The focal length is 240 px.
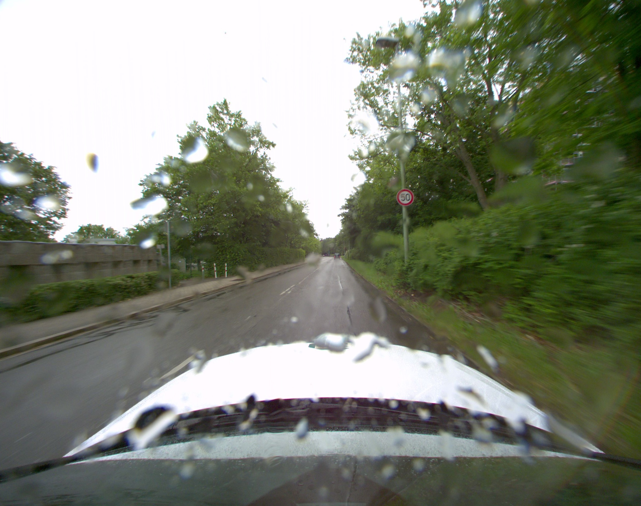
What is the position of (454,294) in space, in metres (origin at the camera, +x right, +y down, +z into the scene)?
(3.23, 1.05, 5.97)

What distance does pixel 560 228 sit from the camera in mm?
3241

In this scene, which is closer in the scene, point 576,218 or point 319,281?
point 576,218

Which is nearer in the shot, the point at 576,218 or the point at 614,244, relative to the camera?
the point at 614,244

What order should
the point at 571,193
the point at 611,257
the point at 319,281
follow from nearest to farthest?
the point at 611,257
the point at 571,193
the point at 319,281

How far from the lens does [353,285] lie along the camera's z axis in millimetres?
11208

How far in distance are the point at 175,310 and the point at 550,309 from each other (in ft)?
28.2

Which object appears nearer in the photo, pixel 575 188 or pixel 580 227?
pixel 580 227

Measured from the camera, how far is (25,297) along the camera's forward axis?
20.2ft

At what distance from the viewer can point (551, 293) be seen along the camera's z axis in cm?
332

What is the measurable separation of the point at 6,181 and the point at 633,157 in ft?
118

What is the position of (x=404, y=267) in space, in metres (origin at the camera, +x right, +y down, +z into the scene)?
(2.68, 0.51, 8.05)

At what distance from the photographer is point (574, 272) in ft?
10.2

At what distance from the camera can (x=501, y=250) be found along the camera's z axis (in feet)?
13.1

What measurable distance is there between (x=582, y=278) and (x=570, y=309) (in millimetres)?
389

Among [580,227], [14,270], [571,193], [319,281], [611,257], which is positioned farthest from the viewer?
[319,281]

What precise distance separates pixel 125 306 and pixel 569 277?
34.7ft

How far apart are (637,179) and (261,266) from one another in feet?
77.6

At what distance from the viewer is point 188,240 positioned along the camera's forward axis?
20774mm

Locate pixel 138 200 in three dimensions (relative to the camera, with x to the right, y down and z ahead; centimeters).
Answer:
(-1774, -479, 2276)

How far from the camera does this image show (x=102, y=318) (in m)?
6.14

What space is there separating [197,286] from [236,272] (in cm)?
700

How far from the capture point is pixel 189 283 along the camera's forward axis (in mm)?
13345
